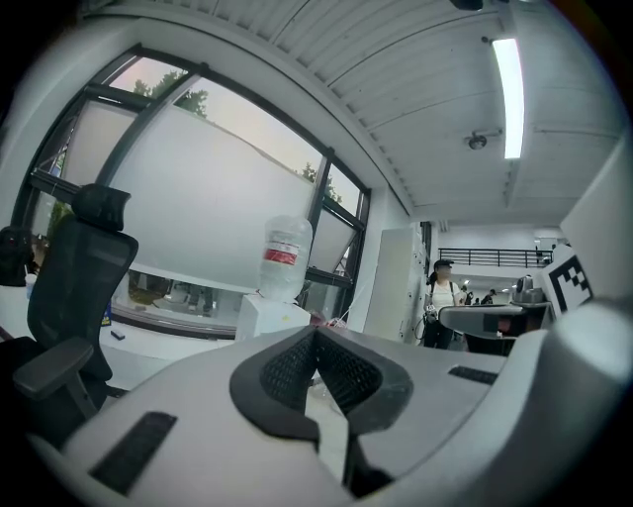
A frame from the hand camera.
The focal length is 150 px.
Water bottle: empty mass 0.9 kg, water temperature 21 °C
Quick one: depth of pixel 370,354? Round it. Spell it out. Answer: Six centimetres
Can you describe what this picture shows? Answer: A wide fisheye view of a bright office-like room shows a dark-fingered gripper in the foreground, a black office chair at the left, a large water bottle on a white stand by big windows, and a person in a dark cap in the background.
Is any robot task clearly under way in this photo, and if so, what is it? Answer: No clear task under way
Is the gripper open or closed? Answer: Mostly closed, tips together
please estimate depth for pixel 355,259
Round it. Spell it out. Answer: One hundred ninety-six centimetres
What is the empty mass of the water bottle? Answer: The empty mass of the water bottle is 0.9 kg.
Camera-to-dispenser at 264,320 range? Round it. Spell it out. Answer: Sixty centimetres
